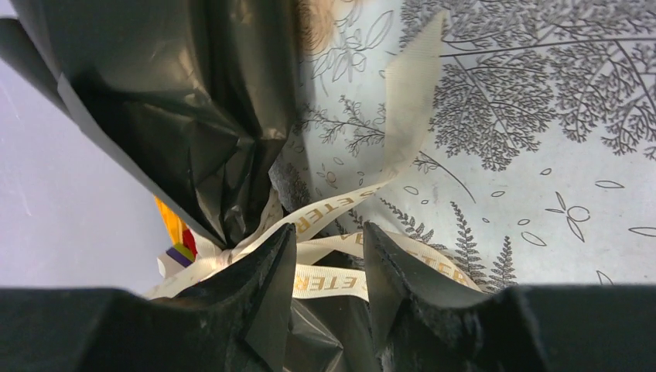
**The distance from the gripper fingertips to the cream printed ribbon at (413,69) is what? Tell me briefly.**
roughly 8.2 cm

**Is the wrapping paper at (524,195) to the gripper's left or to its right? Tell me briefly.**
Right, that's it.

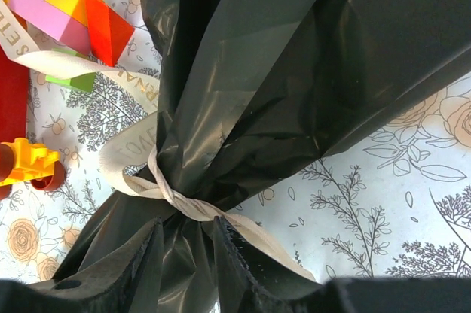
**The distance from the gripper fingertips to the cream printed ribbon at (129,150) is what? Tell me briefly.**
roughly 5.6 cm

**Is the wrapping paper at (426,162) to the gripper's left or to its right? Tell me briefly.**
Right, that's it.

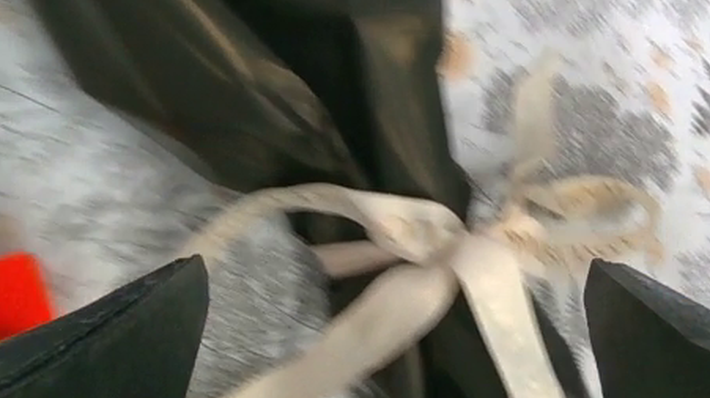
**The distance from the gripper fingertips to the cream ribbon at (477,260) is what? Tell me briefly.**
roughly 10.7 cm

